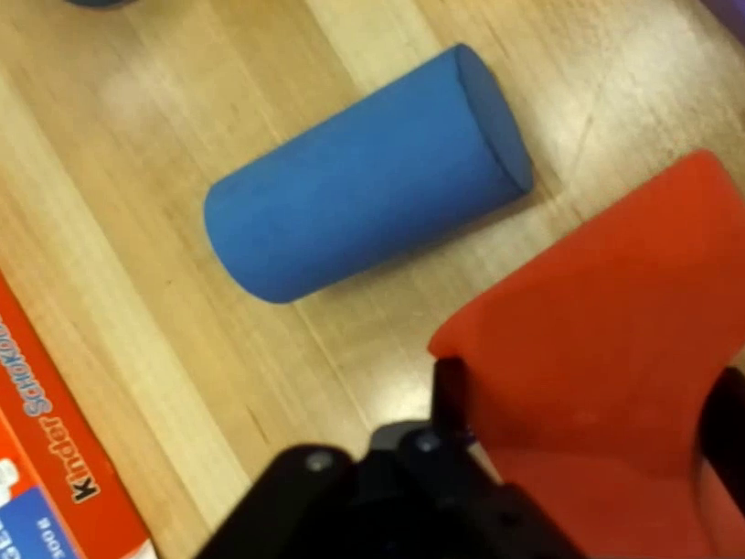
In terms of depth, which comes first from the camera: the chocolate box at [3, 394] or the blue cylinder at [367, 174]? the blue cylinder
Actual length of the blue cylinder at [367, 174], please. about 8 cm
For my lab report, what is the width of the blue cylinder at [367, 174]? about 4 cm
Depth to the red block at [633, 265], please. about 15 cm
